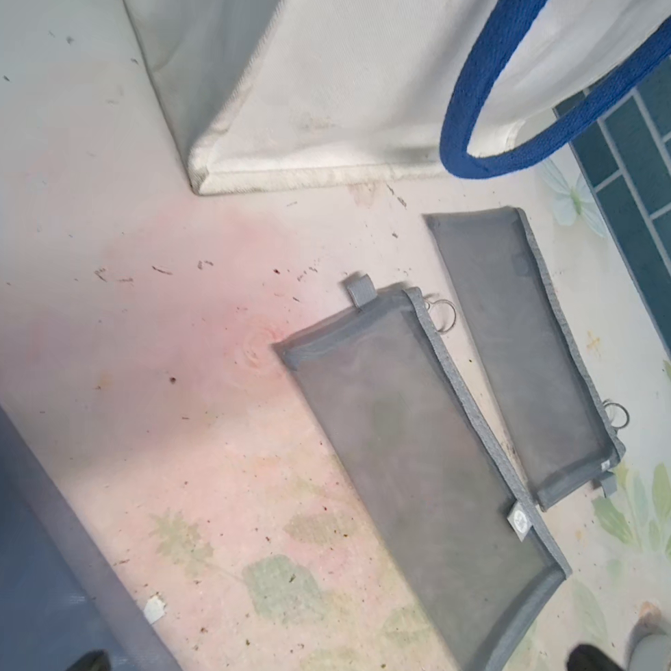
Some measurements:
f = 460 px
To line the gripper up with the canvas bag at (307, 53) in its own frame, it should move 16 mm left and 124 mm up.
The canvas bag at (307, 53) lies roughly 236 mm from the fingertips.
